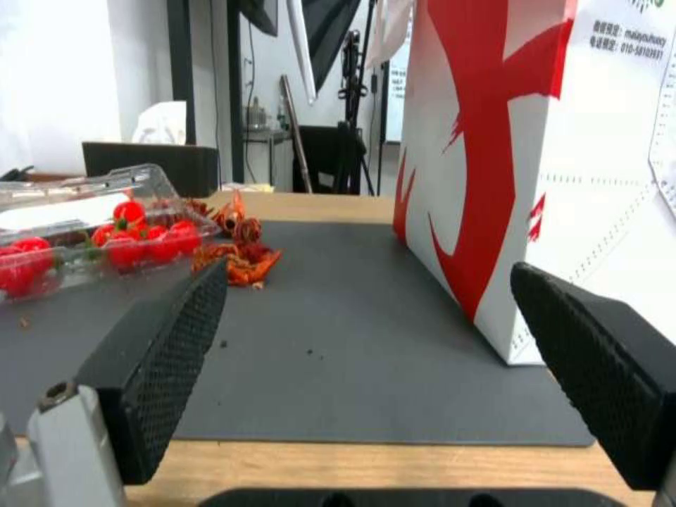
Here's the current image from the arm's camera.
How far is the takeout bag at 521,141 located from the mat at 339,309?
approx. 6.6 in
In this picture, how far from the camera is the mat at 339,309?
approx. 11.7 in
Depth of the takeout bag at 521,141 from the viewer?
approx. 8.4 in
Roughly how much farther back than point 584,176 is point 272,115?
approx. 98.6 in
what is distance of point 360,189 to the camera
approx. 103.0 in
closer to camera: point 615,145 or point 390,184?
point 615,145
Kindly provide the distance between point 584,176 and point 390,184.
approx. 100.8 in
